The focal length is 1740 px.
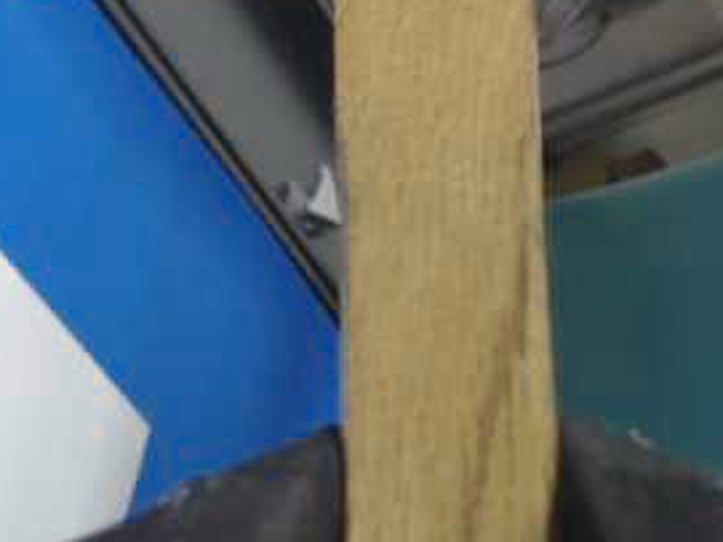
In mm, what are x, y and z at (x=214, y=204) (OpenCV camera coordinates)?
(-53, -24, 631)

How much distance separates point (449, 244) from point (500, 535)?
2.4 cm

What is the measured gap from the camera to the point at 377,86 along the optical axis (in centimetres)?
14.3

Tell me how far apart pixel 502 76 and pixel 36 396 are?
14.21 inches

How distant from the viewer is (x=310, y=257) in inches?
26.31

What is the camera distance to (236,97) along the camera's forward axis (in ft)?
2.193

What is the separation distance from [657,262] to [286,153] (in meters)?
0.151

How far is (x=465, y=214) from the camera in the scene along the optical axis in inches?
5.38

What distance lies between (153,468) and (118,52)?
6.44 inches

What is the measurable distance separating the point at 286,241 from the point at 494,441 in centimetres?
53.4

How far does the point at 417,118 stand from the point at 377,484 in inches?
1.21

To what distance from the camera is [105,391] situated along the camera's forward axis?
0.515 metres

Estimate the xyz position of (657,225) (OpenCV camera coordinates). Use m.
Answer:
(0.117, -0.018, 0.682)

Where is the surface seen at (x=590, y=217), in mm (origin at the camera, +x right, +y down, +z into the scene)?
(94, -22, 709)

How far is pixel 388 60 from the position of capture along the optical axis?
5.65 inches

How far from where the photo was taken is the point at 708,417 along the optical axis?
596 mm

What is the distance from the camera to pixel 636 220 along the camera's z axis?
69.1 cm

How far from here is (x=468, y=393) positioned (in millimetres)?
131
